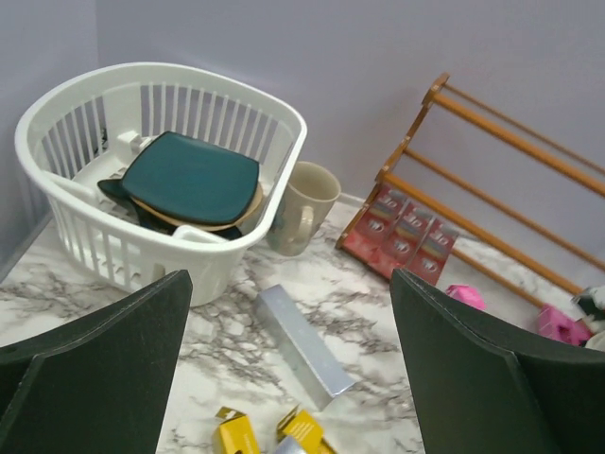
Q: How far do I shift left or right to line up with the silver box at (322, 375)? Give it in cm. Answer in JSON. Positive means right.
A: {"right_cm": 2.8}
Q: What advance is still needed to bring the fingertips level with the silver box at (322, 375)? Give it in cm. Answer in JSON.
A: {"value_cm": 7.4}
